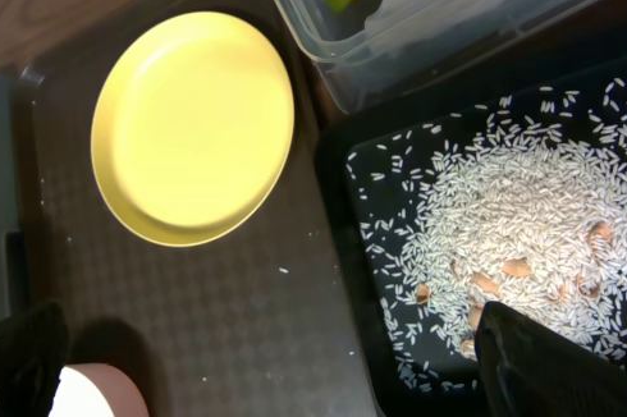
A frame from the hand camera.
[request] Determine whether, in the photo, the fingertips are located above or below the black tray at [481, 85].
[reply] below
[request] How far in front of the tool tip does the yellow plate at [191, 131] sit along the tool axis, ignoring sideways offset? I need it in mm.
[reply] 252 mm
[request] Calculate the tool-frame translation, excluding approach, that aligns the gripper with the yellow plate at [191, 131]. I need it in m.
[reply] left: 0.062 m, down: 0.029 m
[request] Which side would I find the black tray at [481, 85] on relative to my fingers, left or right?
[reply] right
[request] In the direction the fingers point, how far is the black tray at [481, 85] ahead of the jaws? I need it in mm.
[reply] 188 mm
